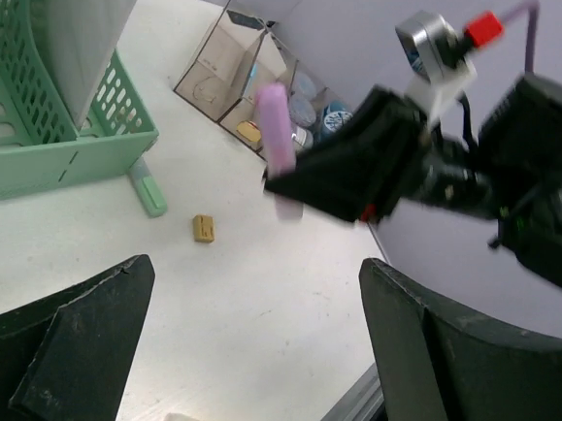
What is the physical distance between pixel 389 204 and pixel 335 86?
58.7cm

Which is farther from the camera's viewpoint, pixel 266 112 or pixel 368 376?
pixel 368 376

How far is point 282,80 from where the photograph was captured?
729 millimetres

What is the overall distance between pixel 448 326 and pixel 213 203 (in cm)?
45.2

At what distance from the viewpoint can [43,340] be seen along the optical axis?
0.253ft

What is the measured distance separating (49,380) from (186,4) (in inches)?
27.94

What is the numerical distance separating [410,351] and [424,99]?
9.30 inches

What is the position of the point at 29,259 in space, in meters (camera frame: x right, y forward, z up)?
(-0.229, 0.335, -0.044)

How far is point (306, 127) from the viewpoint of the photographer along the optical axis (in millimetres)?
649

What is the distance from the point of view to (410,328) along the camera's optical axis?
9.7cm

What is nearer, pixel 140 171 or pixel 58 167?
pixel 58 167

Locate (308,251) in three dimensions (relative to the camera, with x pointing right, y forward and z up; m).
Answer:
(0.043, 0.605, -0.066)

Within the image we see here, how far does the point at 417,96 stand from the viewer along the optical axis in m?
0.293

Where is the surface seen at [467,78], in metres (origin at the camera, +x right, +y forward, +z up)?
(0.130, 0.272, 0.093)

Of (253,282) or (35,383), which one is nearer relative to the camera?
(35,383)

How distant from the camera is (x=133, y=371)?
1.167 ft

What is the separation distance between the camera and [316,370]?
51.5 centimetres

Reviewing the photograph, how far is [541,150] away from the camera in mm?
287

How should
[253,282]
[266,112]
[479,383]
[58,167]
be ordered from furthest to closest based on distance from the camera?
[253,282] > [58,167] > [266,112] > [479,383]

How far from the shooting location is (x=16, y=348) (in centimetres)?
6.9

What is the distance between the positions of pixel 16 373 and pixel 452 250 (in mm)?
778

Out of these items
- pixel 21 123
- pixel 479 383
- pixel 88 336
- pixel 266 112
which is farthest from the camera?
pixel 21 123

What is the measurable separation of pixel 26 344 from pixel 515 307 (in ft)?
2.631
